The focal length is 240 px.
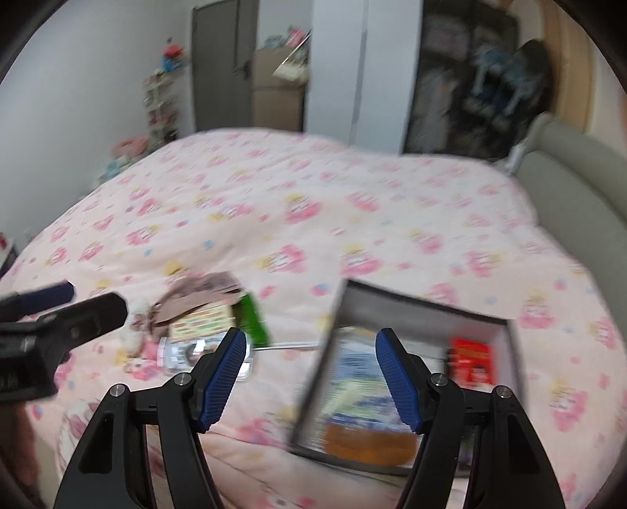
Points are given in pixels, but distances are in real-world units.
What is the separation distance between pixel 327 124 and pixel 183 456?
1.961 m

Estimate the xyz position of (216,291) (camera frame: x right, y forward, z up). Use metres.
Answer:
(-0.173, 0.420, -0.044)

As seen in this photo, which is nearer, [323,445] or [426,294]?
[323,445]

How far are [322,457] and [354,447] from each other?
0.153 ft

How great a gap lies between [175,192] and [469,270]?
0.852m

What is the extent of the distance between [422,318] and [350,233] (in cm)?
28.3

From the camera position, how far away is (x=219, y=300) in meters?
0.392

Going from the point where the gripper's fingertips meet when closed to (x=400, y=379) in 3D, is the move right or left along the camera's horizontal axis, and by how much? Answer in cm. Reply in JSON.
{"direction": "right", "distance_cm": 3.4}

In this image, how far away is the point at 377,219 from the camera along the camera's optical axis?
592 millimetres

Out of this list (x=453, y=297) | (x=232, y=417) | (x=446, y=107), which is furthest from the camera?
(x=446, y=107)

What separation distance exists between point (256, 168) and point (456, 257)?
0.688 m

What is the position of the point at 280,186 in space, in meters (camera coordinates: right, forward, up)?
(-0.089, 0.689, 0.242)

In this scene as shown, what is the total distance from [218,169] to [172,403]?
2.887ft

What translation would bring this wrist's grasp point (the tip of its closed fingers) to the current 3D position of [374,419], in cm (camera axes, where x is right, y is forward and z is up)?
(7.9, 12.3, -15.3)

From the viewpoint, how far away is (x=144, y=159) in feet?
2.992

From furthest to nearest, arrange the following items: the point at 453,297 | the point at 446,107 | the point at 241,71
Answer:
the point at 241,71 → the point at 446,107 → the point at 453,297

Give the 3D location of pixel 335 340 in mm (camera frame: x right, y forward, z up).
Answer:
(36, 339, -106)

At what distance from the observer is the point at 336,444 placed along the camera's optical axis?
227 mm

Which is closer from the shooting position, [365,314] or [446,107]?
[365,314]

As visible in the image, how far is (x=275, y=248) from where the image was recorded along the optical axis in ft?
1.688

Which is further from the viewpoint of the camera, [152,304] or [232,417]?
[152,304]

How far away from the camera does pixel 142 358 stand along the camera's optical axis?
0.986 feet

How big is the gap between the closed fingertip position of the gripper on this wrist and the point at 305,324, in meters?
0.269

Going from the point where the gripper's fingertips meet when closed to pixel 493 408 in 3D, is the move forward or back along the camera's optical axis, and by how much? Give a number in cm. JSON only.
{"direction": "back", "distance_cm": 7.5}

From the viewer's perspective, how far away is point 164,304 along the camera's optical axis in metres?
0.366

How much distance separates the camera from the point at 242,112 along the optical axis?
6.885 feet

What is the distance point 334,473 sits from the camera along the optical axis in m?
0.204
